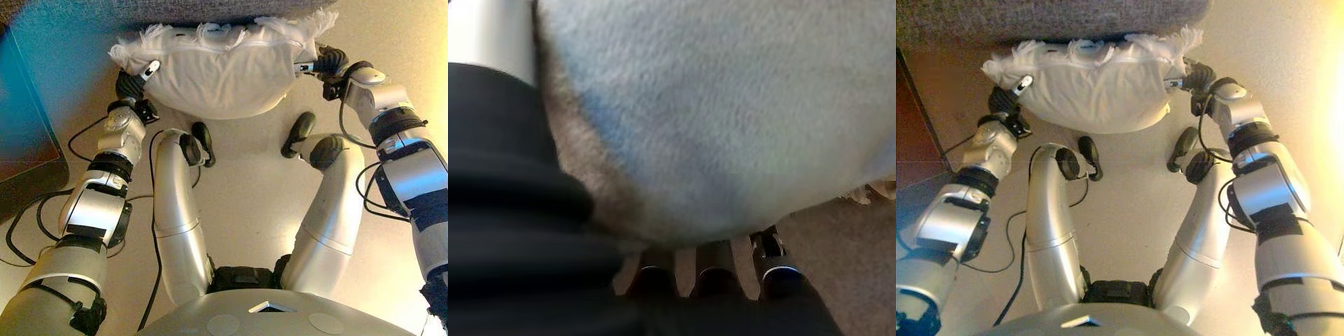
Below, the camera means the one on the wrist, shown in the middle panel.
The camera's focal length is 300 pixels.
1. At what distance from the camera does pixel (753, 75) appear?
approx. 8.2 cm
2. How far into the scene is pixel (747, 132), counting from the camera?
approx. 8.8 cm
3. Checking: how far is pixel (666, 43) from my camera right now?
approx. 7.5 cm
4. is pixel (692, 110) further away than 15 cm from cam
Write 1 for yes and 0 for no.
0
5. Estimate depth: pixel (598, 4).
approx. 7.2 cm
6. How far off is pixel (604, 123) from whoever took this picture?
approx. 8.3 cm
